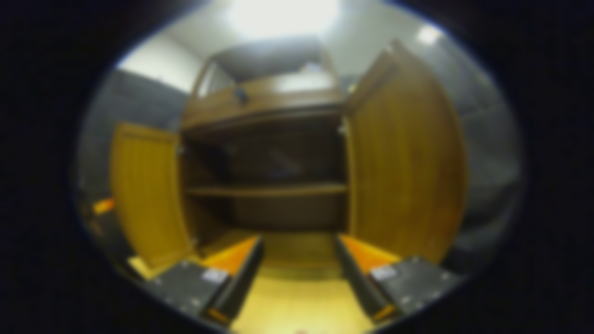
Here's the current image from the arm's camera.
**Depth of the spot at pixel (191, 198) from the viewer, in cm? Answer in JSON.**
{"answer_cm": 44.6}

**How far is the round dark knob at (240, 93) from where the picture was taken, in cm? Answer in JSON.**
{"answer_cm": 34.7}

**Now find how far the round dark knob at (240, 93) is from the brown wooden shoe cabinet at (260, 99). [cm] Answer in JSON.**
{"answer_cm": 6.3}

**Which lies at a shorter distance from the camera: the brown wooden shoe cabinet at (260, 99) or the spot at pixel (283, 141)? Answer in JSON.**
{"answer": "brown wooden shoe cabinet at (260, 99)"}

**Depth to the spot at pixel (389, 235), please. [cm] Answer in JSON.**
{"answer_cm": 17.1}

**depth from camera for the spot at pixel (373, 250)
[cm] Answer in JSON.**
{"answer_cm": 9.2}

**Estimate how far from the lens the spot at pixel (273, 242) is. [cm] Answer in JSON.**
{"answer_cm": 53.7}

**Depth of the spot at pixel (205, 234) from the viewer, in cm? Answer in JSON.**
{"answer_cm": 47.3}

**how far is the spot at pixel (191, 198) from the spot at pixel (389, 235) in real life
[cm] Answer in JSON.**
{"answer_cm": 59.9}

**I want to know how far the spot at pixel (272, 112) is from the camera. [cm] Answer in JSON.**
{"answer_cm": 37.8}

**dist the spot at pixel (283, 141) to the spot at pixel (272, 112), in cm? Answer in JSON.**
{"answer_cm": 33.5}

